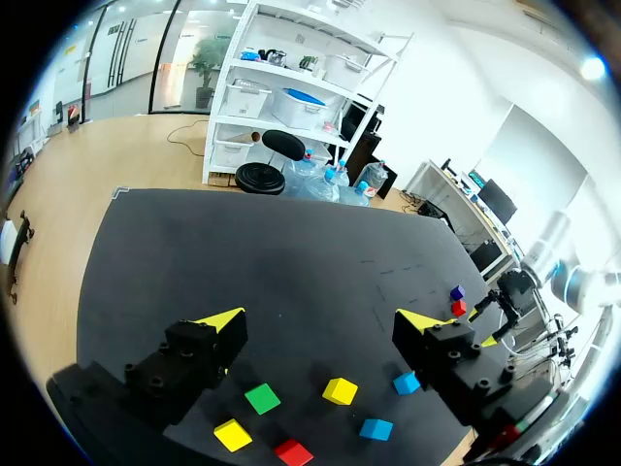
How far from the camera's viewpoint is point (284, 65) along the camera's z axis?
107.9 cm

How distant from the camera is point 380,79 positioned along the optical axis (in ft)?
5.166

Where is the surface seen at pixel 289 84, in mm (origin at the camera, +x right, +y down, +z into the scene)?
(-252, -1265, 1341)

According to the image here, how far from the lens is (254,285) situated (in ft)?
0.943

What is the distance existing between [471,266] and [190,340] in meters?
0.923

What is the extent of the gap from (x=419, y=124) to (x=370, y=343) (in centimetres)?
258.0

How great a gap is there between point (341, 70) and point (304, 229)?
4.271 ft

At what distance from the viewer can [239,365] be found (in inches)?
7.95

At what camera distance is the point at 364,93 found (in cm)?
169.4

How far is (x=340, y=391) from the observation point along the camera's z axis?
20.0 centimetres

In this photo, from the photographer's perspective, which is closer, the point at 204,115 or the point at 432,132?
the point at 432,132

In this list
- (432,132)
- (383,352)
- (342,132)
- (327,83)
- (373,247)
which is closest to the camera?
(383,352)

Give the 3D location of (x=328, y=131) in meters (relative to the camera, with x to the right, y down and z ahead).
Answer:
(0.071, -0.886, 1.553)

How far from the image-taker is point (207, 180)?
1.394 m

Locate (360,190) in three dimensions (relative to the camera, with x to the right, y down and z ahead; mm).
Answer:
(287, -328, 1401)

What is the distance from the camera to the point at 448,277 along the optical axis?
1.759 feet

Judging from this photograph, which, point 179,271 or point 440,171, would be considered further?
point 440,171

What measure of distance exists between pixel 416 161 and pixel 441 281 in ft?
8.093

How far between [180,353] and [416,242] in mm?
633

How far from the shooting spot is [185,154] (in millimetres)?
1523

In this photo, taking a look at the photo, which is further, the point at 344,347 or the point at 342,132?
the point at 342,132

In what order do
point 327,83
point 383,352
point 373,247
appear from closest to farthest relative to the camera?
point 383,352
point 373,247
point 327,83

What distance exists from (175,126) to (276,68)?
5.762ft
